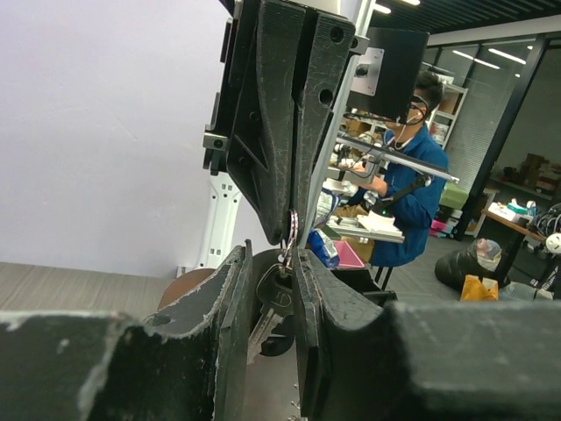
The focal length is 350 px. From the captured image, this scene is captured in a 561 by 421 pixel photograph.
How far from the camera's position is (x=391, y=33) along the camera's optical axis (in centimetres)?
83.7

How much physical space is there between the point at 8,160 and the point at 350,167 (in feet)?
2.684

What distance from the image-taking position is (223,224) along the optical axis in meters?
0.545

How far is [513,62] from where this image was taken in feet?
13.172

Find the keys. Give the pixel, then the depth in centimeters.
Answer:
(273, 303), 15.8 centimeters

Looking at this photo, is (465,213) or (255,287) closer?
(255,287)

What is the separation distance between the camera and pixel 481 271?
291.0 cm

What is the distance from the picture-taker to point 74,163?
2.360ft

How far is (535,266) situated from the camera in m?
3.241

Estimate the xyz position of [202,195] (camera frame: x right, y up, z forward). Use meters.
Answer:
(-0.187, 0.041, 0.811)

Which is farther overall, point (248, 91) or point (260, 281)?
point (248, 91)

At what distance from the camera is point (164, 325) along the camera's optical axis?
0.067m

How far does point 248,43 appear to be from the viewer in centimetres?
18.5

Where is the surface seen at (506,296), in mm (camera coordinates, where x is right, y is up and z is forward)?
(1901, -713, 2877)

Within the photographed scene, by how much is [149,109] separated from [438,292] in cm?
300.6

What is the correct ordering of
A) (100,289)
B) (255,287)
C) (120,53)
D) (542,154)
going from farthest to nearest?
(542,154) > (100,289) > (120,53) > (255,287)

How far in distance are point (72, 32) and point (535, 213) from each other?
304.9cm

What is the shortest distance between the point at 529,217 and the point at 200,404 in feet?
10.212
